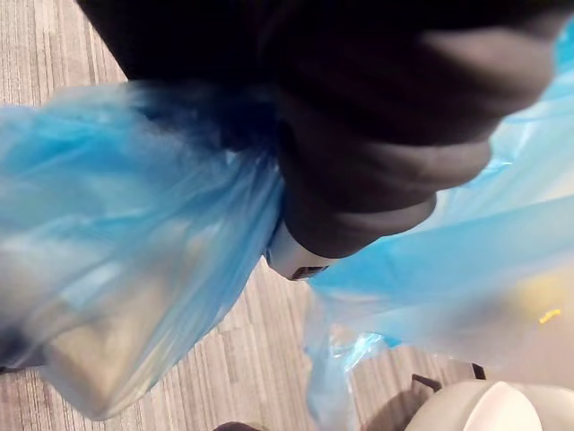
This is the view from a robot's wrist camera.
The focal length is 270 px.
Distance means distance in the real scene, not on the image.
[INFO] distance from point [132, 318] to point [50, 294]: 2.4 cm
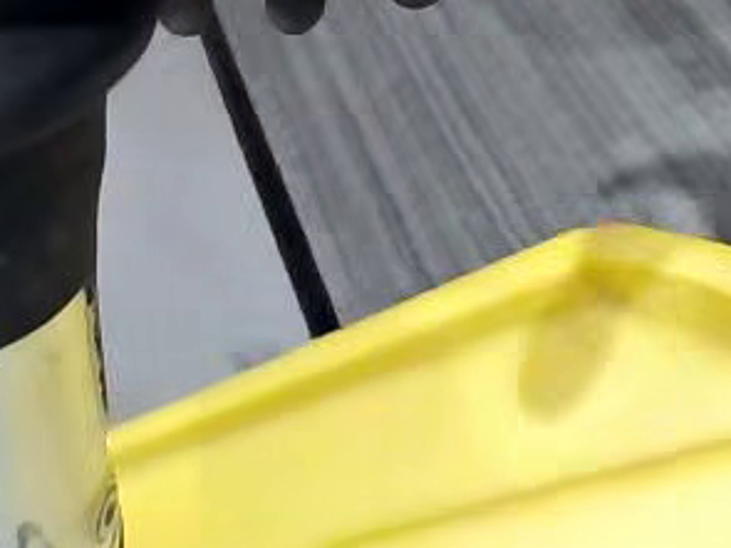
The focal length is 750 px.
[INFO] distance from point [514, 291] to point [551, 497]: 5.0 cm
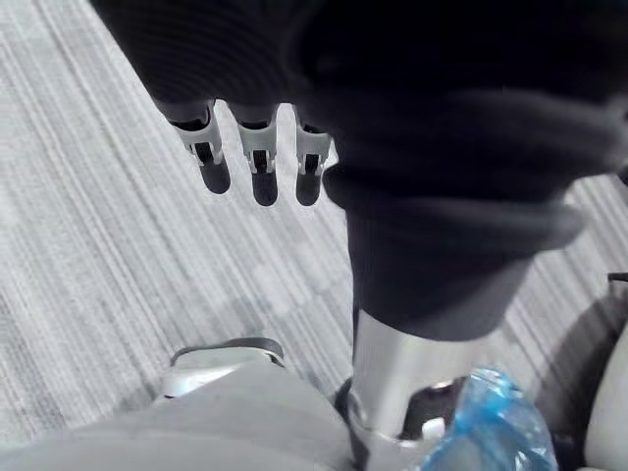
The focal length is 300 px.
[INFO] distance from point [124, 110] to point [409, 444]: 68.5 cm
